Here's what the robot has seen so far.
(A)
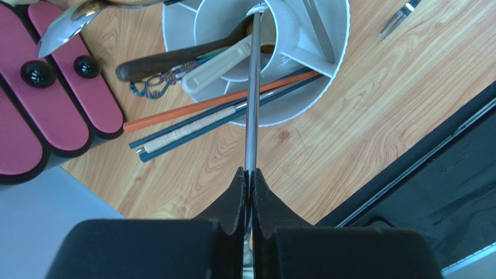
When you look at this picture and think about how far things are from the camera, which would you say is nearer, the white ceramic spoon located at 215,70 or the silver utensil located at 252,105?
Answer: silver utensil
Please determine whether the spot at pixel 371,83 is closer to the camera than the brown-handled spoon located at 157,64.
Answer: No.
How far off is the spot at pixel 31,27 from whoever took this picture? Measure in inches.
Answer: 11.7
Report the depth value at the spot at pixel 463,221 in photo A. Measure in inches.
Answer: 11.3
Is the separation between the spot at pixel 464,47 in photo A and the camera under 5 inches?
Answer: No.
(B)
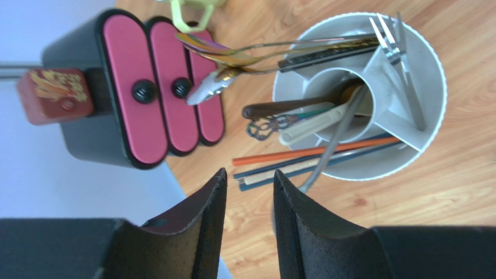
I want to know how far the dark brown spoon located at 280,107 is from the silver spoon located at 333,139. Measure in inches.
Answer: 2.2
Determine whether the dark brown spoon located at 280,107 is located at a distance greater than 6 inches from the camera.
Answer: Yes.
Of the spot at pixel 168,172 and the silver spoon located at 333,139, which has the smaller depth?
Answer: silver spoon located at 333,139
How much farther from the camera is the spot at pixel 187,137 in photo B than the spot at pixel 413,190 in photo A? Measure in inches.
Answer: 3.3
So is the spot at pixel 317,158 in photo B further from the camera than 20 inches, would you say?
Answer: No.
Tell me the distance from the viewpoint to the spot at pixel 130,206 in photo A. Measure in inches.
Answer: 18.6
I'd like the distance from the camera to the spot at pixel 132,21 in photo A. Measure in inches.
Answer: 12.7
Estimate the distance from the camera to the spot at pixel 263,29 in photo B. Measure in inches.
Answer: 14.2
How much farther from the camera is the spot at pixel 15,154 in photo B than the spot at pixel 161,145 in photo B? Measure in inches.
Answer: 3.8
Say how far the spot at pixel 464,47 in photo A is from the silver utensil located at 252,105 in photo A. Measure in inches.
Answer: 9.1
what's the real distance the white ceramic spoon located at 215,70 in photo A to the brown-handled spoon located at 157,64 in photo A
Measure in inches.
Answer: 1.5
